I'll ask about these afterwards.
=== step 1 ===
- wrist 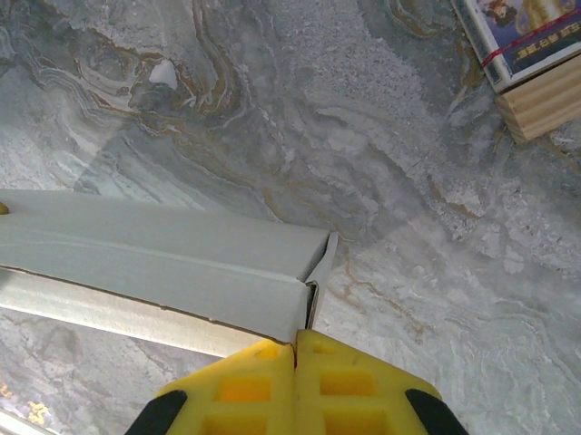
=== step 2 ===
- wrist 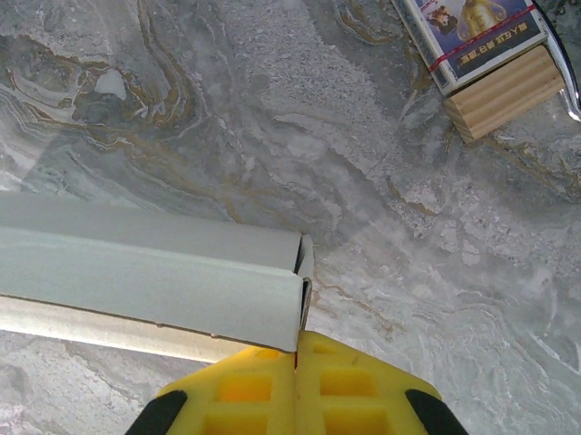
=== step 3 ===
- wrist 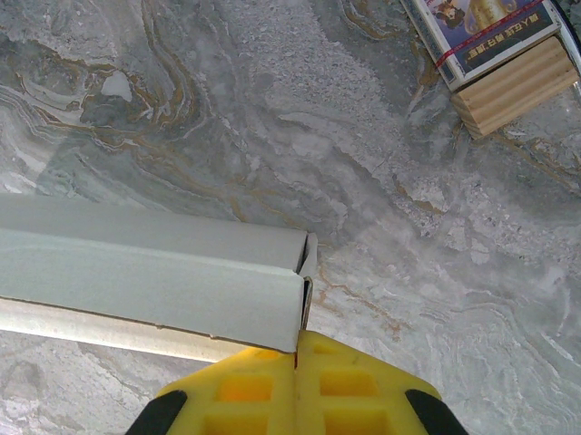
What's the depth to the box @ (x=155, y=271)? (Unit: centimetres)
10.0

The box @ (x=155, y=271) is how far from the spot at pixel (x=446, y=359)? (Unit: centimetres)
20.2

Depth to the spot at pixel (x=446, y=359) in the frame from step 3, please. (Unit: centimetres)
22.6

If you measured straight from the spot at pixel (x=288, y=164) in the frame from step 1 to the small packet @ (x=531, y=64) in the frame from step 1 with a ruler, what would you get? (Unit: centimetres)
14.6

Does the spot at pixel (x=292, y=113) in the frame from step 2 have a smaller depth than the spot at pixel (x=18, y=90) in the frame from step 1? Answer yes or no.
Yes.

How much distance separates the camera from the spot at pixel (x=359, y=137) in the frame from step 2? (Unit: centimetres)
22.4

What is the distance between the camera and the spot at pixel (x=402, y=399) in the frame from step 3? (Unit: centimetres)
6.0

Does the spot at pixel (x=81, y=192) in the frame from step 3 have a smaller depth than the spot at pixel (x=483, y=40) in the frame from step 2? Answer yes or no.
No.

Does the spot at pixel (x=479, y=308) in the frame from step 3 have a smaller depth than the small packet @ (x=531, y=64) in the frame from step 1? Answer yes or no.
No.

